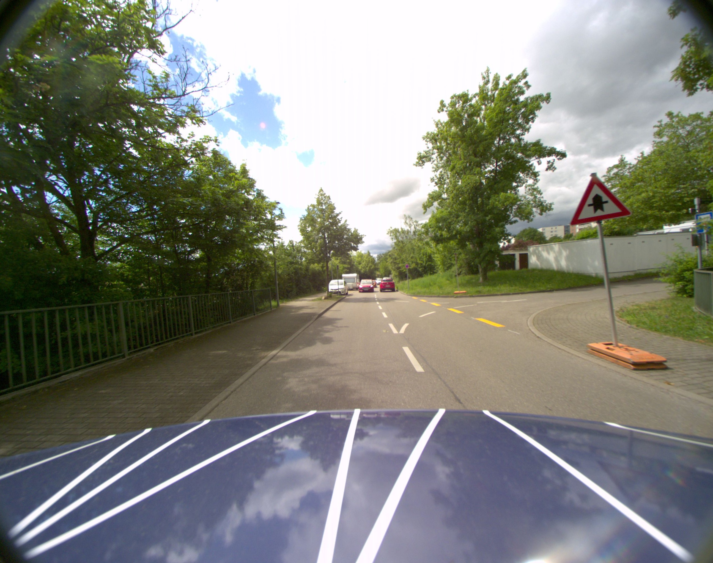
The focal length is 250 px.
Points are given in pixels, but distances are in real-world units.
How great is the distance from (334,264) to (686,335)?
39.6 metres

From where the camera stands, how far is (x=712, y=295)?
5.65 meters

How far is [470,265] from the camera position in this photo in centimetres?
2501

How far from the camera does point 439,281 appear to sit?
24.9 meters

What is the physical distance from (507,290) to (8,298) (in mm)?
20342

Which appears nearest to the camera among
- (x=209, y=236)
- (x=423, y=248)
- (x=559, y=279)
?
(x=209, y=236)

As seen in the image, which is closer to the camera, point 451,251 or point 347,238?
point 347,238

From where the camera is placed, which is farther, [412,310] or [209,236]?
[412,310]

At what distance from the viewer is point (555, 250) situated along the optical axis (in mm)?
20846

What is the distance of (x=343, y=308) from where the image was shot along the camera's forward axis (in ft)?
48.6

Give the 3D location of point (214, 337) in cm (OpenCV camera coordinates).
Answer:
(-423, 157, 739)

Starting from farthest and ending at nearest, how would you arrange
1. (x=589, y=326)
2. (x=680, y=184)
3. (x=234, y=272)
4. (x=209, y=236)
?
(x=680, y=184), (x=234, y=272), (x=209, y=236), (x=589, y=326)

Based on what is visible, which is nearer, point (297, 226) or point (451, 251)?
point (297, 226)

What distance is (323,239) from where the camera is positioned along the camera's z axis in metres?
18.7

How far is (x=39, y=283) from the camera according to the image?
477cm

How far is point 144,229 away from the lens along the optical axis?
28.1ft

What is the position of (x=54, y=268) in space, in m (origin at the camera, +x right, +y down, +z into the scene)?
(-5.36, -0.28, 4.42)

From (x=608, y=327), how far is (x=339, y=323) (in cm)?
766

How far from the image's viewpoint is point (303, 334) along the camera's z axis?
785cm

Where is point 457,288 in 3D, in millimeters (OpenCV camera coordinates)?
(8106, 338, 20276)

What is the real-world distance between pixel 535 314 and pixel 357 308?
25.0 ft

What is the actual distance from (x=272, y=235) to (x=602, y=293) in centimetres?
1738

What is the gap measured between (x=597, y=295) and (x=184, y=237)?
1853cm
